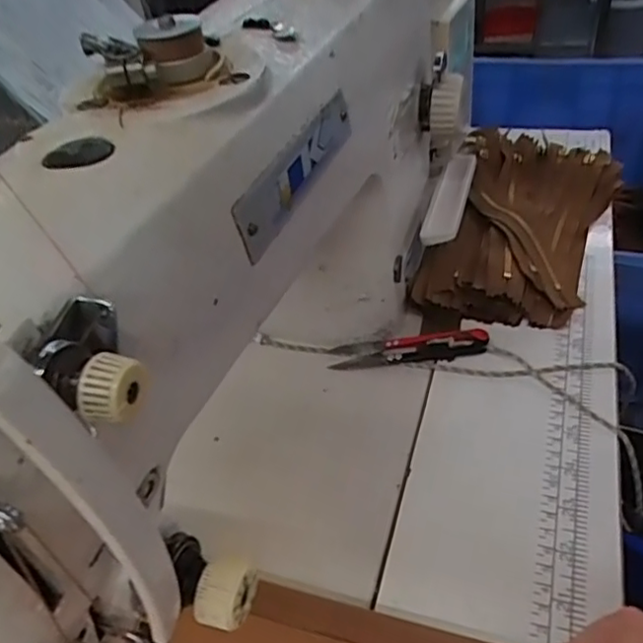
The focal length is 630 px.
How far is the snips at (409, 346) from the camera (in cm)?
43.0
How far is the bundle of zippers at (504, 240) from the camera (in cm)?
51.4
